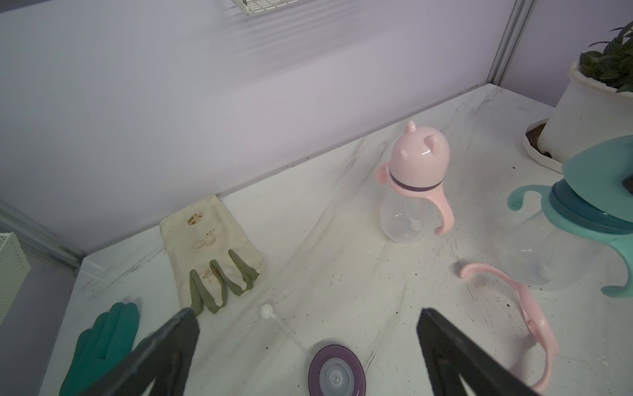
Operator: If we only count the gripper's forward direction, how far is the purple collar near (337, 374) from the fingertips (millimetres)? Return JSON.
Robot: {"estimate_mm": 79}
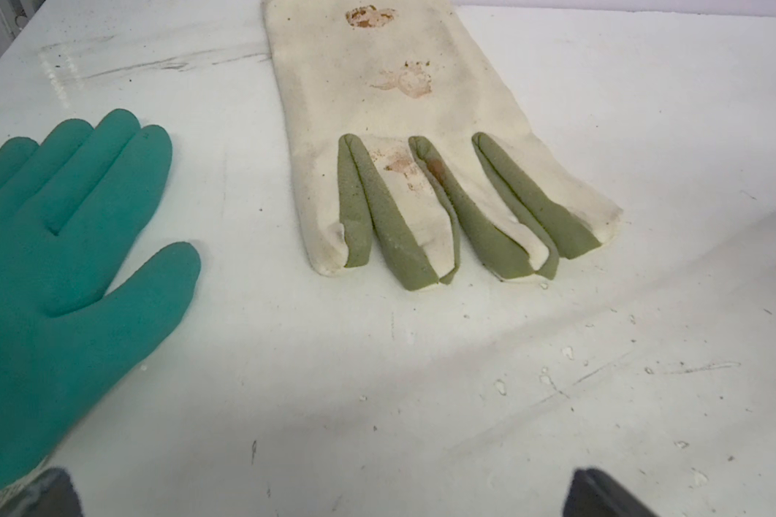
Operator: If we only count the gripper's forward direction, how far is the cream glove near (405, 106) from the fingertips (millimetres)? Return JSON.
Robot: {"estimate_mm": 216}
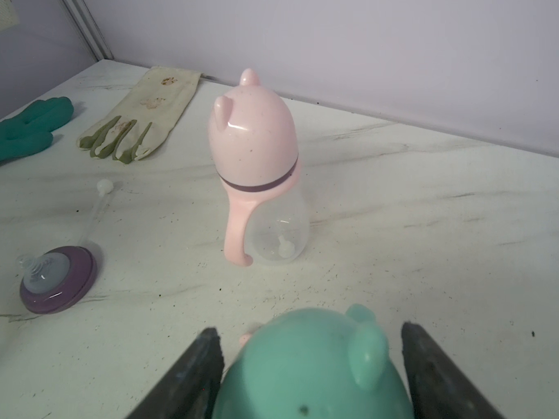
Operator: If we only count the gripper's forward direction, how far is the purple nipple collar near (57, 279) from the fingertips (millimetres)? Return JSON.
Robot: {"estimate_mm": 147}
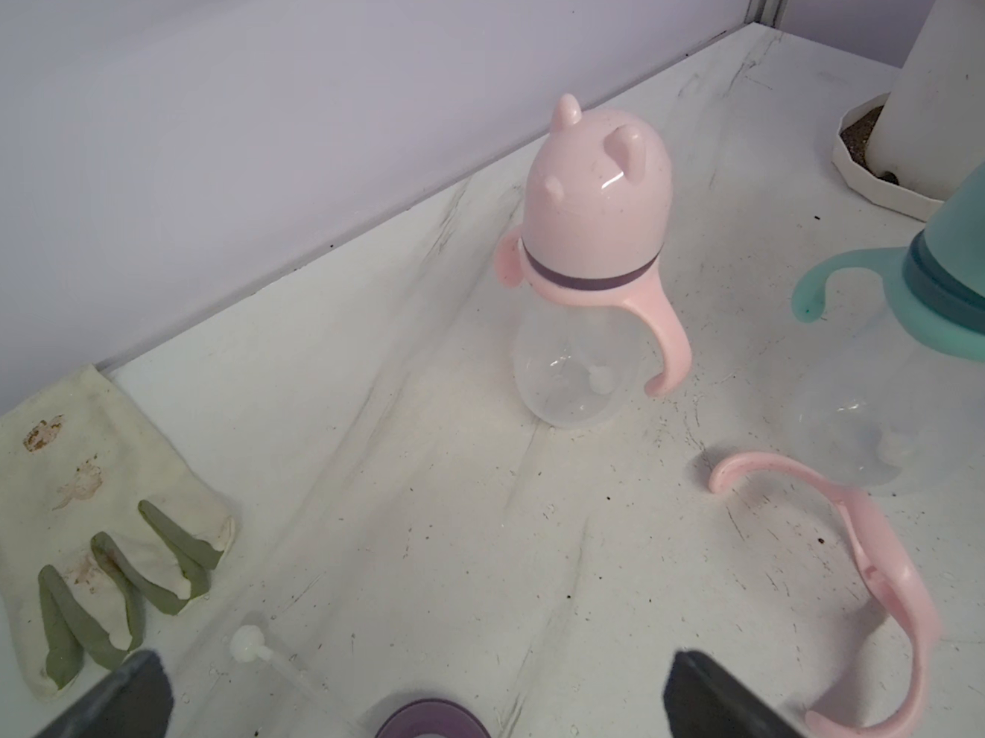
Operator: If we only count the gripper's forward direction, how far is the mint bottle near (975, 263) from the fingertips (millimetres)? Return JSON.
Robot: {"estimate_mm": 127}
